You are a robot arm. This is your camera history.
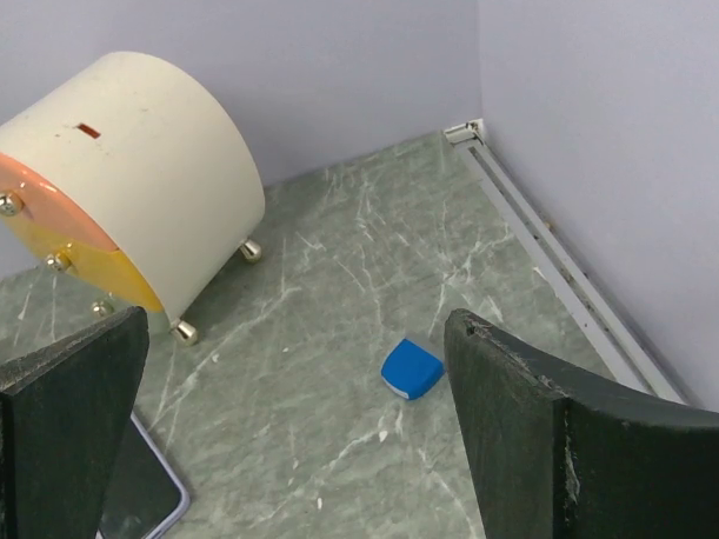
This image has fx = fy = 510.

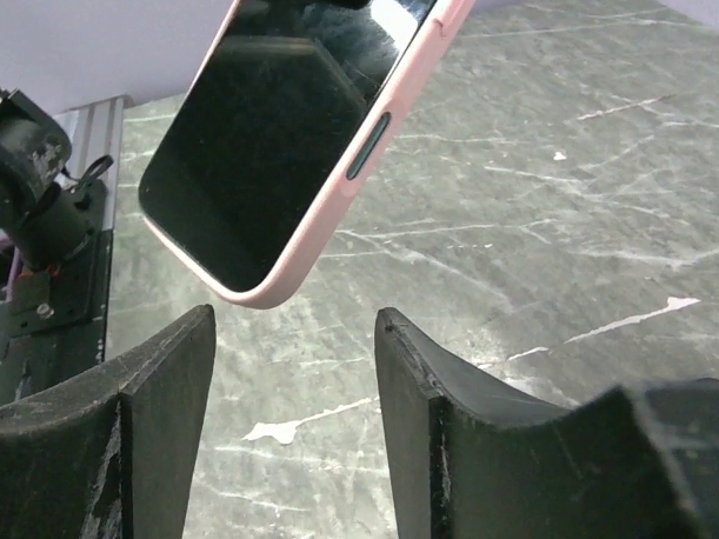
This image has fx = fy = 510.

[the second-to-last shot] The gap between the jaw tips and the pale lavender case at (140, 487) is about 379 millimetres.
